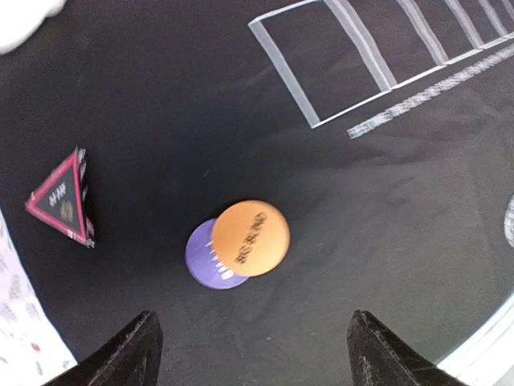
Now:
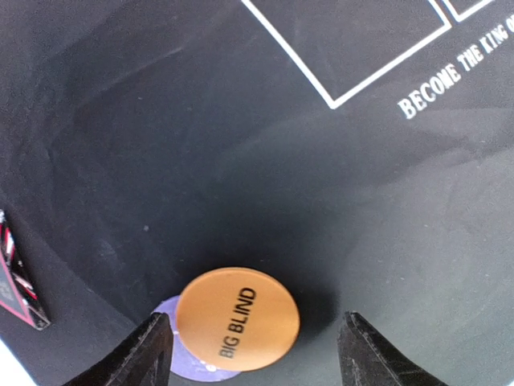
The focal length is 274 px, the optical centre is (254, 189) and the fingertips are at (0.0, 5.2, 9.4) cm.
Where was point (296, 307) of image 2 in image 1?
[289, 229]
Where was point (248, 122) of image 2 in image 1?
[272, 126]
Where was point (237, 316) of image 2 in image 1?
[253, 231]
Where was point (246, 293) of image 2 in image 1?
[261, 216]
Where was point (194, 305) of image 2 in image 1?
[226, 224]
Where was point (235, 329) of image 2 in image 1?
[250, 240]
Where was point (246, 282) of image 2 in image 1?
[261, 209]
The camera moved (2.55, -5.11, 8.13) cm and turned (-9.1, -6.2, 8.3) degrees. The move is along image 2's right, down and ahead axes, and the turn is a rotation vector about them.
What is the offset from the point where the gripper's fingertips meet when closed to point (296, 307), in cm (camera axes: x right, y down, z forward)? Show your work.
Same point in image 1: (289, 229)
Lens distortion: small
Without the rotation = (289, 229) rotated by (9.1, 6.2, -8.3) degrees = (322, 178)
Shift in y = 178 − 307 = -129 px
Pixels from centre = 178 − 189 = -11 px
Depth = (focal length × move down − pixels from centre × move ahead) ÷ shift = (274 × (-5.11) − (-11) × 8.13) ÷ (-129) = (-1400.14 − (-89.43)) ÷ (-129) = -1310.71 ÷ (-129) = 10.2 cm
Right of the camera ≈ 1.7 cm
Down from the camera ≈ 4.7 cm
Offset = (right, down, depth) − fingertips = (1.7, 4.7, 10.2) − (0.0, 5.2, 9.4) = (1.7, -0.5, 0.8) cm
Between the fingers? maybe
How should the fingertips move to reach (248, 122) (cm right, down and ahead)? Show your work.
Same point in image 1: (272, 126)
Lens distortion: small
Without the rotation = (272, 126) rotated by (9.1, 6.2, -8.3) degrees = (291, 73)
Shift in y = 73 − 122 = -49 px
Pixels from centre = 73 − 189 = -116 px
Depth = (focal length × move down − pixels from centre × move ahead) ÷ shift = (274 × (-5.11) − (-116) × 8.13) ÷ (-49) = (-1400.14 − (-943.08)) ÷ (-49) = -457.06 ÷ (-49) = 9.3 cm
Right of the camera = (x − centre x) × depth ÷ focal length = (248 − 254) × 9.3 ÷ 274 = -0.2 cm
Down from the camera = (y − centre y) × depth ÷ focal length = (122 − 189) × 9.3 ÷ 274 = -2.3 cm
Offset = (right, down, depth) − fingertips = (-0.2, -2.3, 9.3) − (0.0, 5.2, 9.4) = (-0.2, -7.5, -0.1) cm
Between the fingers? no
